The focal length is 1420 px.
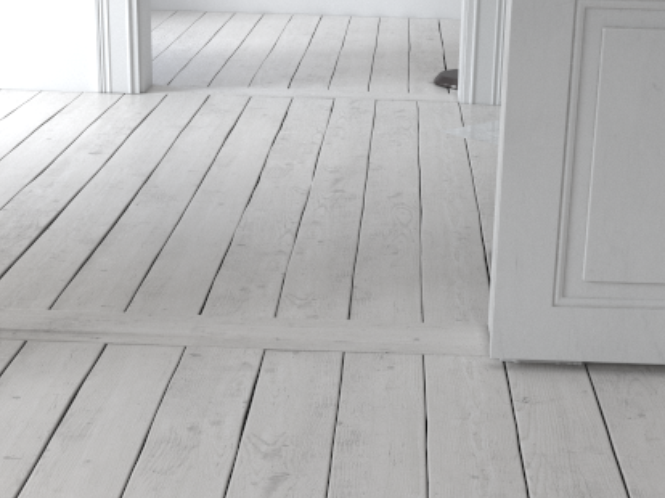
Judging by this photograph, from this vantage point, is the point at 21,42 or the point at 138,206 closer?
the point at 138,206

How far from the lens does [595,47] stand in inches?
110

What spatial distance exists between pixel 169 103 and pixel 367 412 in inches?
129

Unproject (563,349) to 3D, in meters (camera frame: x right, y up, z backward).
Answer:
(0.48, -0.21, -2.97)

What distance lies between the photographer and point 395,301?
11.2 feet

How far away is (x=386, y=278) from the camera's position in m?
3.60

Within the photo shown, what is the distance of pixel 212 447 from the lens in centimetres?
259

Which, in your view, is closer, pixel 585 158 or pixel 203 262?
pixel 585 158

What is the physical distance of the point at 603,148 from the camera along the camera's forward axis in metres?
2.85

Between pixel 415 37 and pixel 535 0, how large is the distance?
508 cm

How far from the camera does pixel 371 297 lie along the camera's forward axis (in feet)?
11.3

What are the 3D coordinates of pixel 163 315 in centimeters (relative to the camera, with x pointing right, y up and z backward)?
(-39, -15, -329)

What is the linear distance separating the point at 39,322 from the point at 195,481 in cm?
91

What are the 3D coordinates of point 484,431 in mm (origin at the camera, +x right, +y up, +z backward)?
(288, -346, -2679)

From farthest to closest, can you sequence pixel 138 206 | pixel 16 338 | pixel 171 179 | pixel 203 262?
pixel 171 179
pixel 138 206
pixel 203 262
pixel 16 338

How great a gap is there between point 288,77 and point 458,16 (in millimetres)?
2433

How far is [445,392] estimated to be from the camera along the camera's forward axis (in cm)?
287

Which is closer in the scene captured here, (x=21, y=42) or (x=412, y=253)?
(x=412, y=253)

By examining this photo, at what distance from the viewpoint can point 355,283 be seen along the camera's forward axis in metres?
3.56

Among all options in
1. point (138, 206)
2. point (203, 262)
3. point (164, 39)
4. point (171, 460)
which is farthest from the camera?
point (164, 39)

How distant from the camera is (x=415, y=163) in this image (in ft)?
16.0

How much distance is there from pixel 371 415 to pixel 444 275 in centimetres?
95

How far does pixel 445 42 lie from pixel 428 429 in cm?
520
